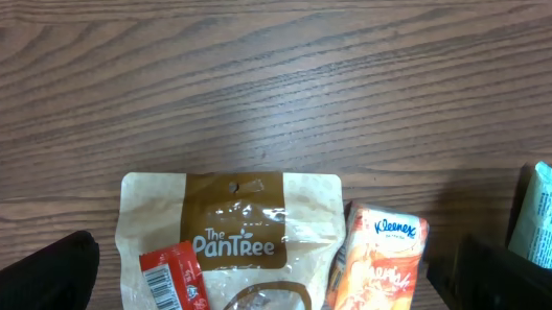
Prompt: Along the camera's left-right direction, which way would the teal packet located at 549,223 have to move to get farther from the orange Kleenex tissue pack: right or left? Answer in JSON.
Response: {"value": "right"}

Prompt: From the camera's view, which side of the orange Kleenex tissue pack faces away from the teal packet located at 549,223, right or left, so a sideways reach there won't hit the teal packet located at 549,223? Answer in JSON.
Response: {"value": "left"}

